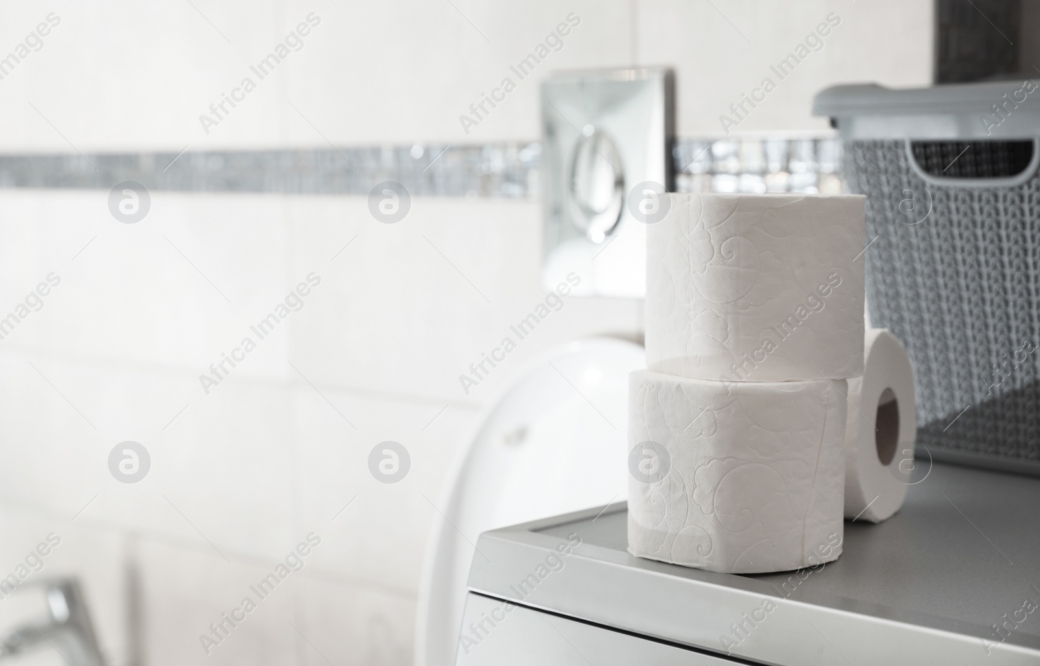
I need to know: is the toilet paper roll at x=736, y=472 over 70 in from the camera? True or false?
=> False
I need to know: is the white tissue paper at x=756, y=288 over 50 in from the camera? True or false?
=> False
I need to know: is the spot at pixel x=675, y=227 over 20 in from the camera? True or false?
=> True
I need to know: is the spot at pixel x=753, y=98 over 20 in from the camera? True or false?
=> True
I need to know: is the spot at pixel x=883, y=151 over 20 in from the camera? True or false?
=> True
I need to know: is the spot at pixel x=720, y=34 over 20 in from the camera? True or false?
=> True
